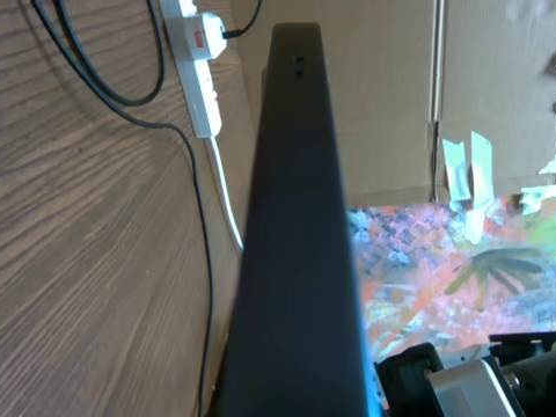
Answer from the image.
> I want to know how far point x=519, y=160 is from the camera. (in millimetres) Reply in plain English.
In camera coordinates, point x=519, y=160 has a depth of 917 mm.
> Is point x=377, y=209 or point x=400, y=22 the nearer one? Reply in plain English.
Between point x=377, y=209 and point x=400, y=22, the one that comes first in depth is point x=400, y=22.
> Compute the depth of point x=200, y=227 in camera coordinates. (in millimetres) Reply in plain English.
Measured from the camera, point x=200, y=227 is 510 mm away.
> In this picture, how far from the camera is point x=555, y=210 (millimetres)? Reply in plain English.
From the lens, point x=555, y=210 is about 981 mm away.
